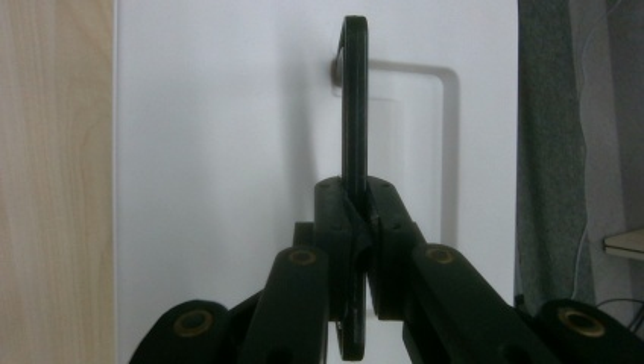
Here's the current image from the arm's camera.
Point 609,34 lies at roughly 146.9 cm from the camera.
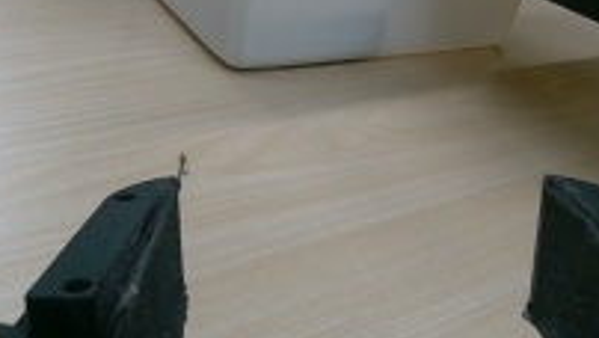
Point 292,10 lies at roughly 36.5 cm from the camera.
